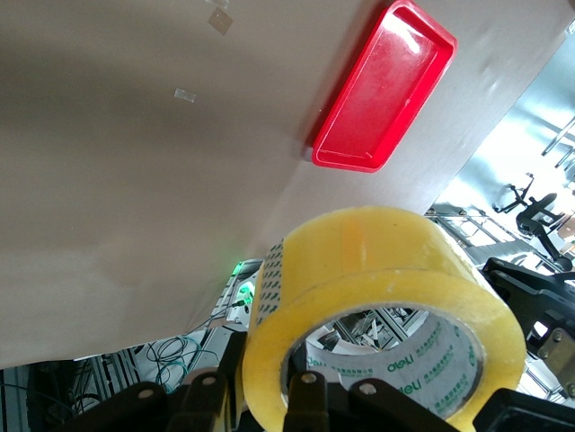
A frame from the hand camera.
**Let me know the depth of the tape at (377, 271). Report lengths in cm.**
11.2

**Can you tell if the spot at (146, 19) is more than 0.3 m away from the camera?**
Yes.

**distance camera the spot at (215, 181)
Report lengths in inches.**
26.1

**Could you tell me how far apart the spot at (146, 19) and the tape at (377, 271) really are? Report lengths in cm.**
45.8

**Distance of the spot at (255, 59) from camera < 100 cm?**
Yes.

